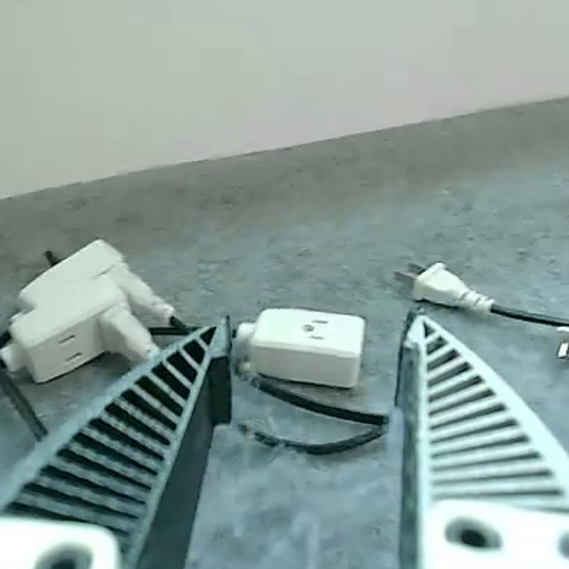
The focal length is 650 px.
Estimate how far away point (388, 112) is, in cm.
57.3
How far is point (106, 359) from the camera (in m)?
0.323
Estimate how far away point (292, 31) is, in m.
0.512
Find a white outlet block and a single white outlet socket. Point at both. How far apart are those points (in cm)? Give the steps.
White outlet block: pixel (77, 312), depth ≈ 30.6 cm
Single white outlet socket: pixel (305, 341), depth ≈ 29.1 cm
Gap across the image ≈ 10.6 cm
Depth gap = 30.6 - 29.1 = 1.5 cm
Straight-line distance = √(gap across the image² + depth gap²) = √(10.6² + 1.5²) = 10.7 cm
